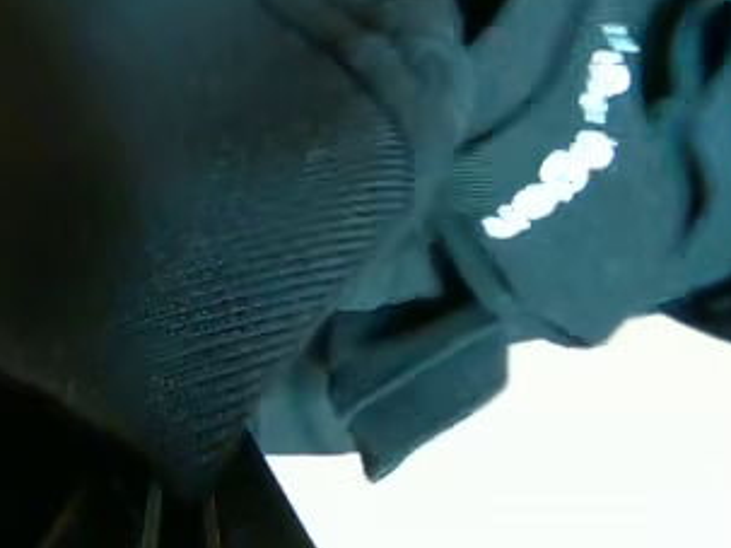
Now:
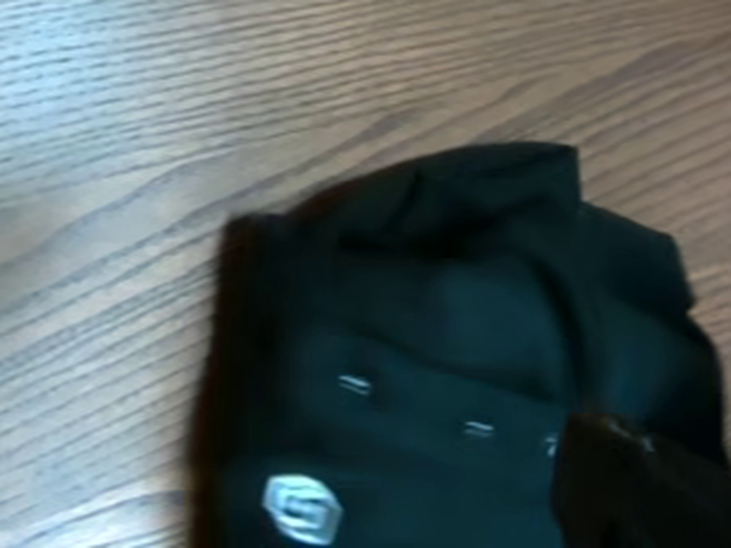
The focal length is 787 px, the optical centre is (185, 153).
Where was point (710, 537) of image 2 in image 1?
on the gripper
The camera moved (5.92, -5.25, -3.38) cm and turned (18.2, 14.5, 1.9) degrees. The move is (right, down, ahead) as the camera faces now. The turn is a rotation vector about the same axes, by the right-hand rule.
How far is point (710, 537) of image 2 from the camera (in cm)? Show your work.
In image 1: it moves with the camera, so can't triangulate
Estimated depth ≈ 6.8 cm
